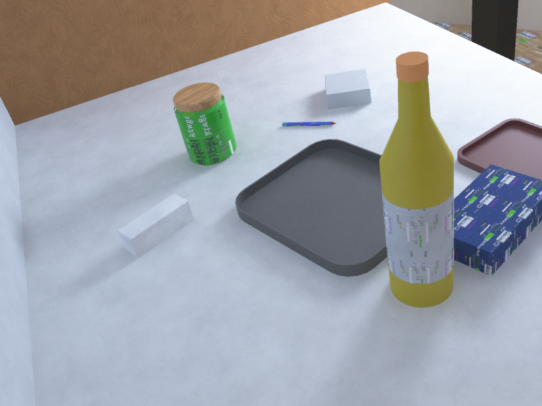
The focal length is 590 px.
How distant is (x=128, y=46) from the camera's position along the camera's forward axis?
132.8cm

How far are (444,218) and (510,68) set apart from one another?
62.7 cm

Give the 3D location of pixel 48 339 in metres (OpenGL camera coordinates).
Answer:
(-0.291, -0.178, -0.773)

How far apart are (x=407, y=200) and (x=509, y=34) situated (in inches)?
81.79

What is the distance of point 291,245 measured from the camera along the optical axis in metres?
0.819

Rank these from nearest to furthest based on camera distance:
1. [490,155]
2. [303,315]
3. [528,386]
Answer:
[528,386] < [303,315] < [490,155]

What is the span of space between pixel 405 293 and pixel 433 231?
10.2cm

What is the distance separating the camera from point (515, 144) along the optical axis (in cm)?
92.1

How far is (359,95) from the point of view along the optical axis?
3.622 feet

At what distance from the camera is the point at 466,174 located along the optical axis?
888 mm

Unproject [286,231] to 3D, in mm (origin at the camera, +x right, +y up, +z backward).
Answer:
(22, -42, -854)

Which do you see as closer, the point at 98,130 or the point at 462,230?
the point at 462,230

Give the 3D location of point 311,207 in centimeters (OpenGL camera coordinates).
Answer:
(6.2, -0.7, -88.9)

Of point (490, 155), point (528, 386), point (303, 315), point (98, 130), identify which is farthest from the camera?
point (98, 130)

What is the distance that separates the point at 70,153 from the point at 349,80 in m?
0.567

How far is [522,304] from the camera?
67.9cm

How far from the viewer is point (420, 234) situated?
0.633m

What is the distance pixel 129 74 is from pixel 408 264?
921 millimetres

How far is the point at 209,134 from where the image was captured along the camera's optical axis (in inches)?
39.38

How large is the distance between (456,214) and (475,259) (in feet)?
0.223

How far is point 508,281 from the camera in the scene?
2.328 feet

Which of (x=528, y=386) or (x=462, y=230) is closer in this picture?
(x=528, y=386)
